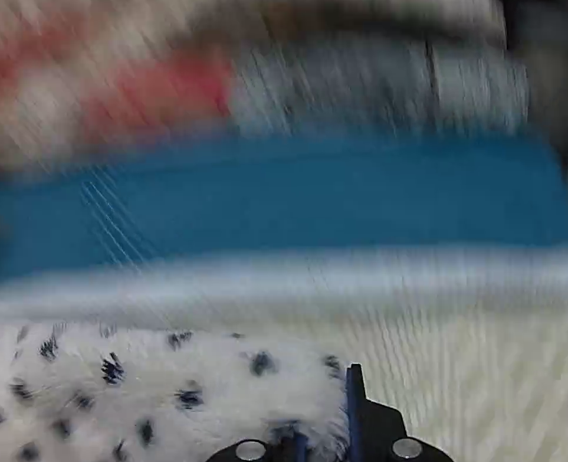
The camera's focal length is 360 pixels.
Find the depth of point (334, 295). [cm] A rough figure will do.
28
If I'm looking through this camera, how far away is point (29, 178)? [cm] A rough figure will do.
51
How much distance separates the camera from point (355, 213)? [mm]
365
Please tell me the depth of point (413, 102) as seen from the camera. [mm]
465
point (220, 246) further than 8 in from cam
Yes.
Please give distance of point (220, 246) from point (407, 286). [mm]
175
